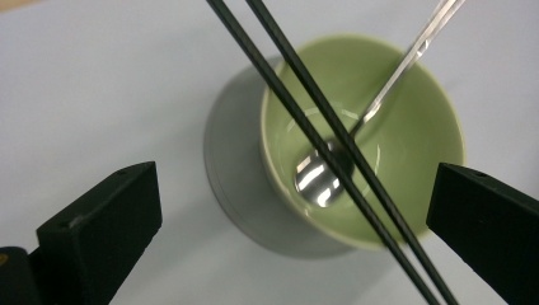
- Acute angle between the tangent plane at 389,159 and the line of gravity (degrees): 33
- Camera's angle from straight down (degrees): 20
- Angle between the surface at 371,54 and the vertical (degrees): 17
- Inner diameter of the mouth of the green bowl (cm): 11.5
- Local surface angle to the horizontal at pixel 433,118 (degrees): 77
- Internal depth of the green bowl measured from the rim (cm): 5.5
